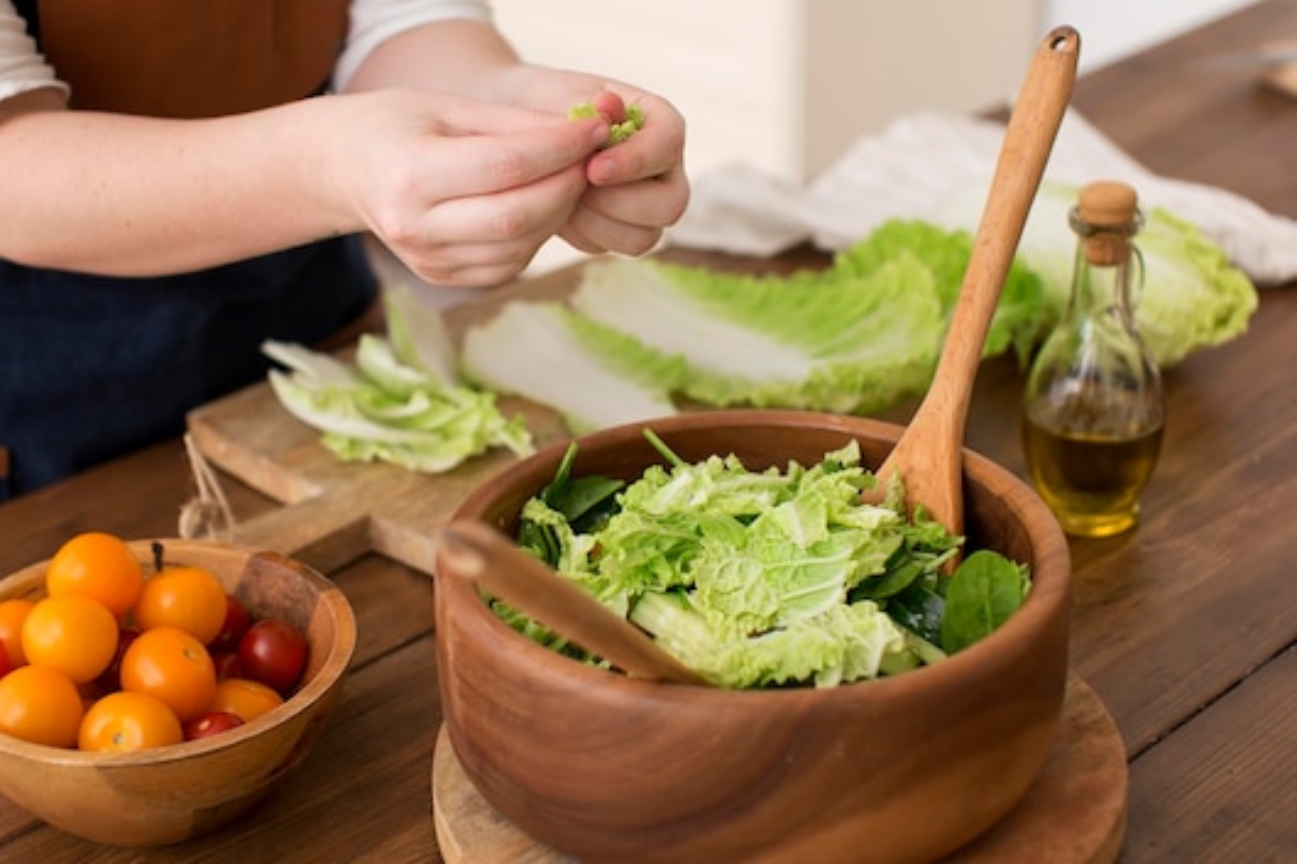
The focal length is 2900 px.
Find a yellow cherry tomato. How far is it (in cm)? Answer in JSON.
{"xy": [35, 706], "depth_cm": 107.7}
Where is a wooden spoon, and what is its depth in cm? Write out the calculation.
Location: (984, 287)
Edges: (911, 507), (1063, 28)
Size in the image = √((1063 − 911)² + (507 − 28)²) = 503 px
Physical size ≈ 19.6 cm
Depth = focal length × physical size ÷ size in the image = 2900 × 19.6 ÷ 503 = 113.0 cm
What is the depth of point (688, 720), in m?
0.985
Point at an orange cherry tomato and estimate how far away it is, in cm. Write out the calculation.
Location: (128, 723)
Edges: (79, 728), (179, 720)
Size in the image = √((179 − 79)² + (728 − 720)²) = 100 px
Physical size ≈ 3.7 cm
Depth = focal length × physical size ÷ size in the image = 2900 × 3.7 ÷ 100 = 107.3 cm
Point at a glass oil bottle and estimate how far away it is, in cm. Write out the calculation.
Location: (1097, 380)
Edges: (1087, 537), (1107, 182)
Size in the image = √((1107 − 1087)² + (537 − 182)²) = 356 px
Physical size ≈ 15.8 cm
Depth = focal length × physical size ÷ size in the image = 2900 × 15.8 ÷ 356 = 128.7 cm
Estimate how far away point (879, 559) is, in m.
1.087
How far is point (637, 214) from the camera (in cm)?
120.3
